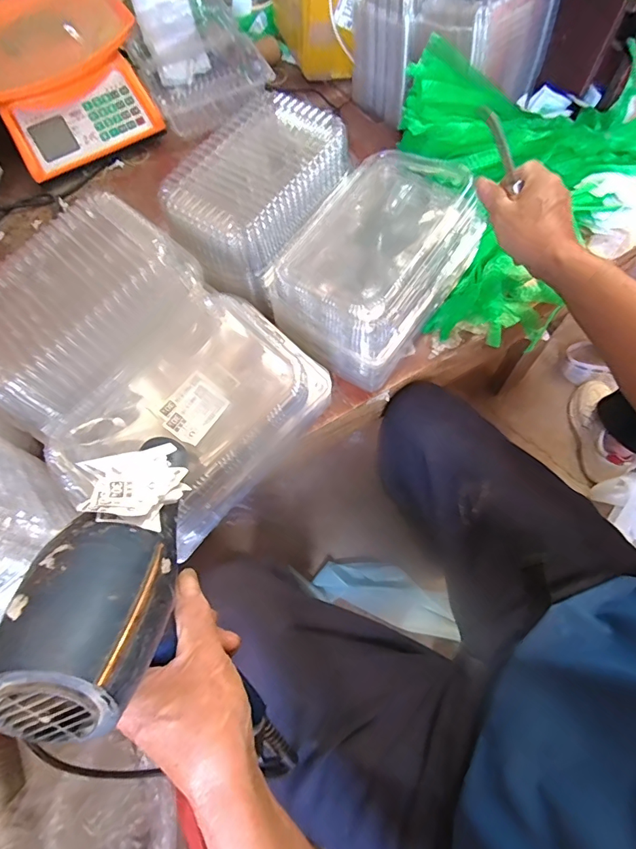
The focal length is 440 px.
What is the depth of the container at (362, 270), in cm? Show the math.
Endpoints: (455, 163), (313, 359)
True size ≈ 30.8 cm
Size in pixels = √((455 − 313)² + (359 − 163)²) = 242 px
Depth = focal length × true size / size in pixels = 440 × 30.8 / 242 = 56.0 cm
